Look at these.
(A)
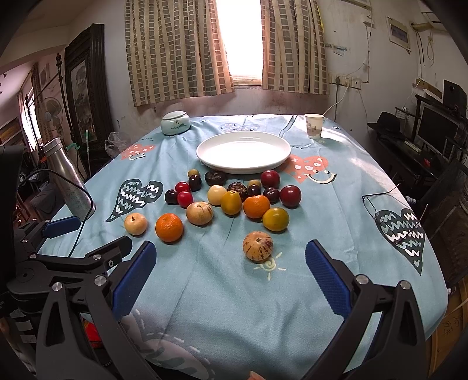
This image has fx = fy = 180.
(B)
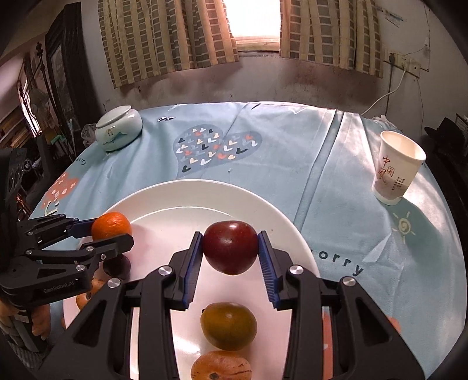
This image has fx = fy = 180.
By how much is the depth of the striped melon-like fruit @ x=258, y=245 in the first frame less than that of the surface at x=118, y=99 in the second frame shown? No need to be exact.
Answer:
826 mm
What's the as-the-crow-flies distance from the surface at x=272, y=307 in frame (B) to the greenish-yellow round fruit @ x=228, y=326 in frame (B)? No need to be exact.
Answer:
49 mm
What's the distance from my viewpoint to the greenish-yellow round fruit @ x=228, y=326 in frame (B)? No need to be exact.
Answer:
93 mm
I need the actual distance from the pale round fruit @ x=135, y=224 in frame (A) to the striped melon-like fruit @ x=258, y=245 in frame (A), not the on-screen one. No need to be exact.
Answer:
212 mm
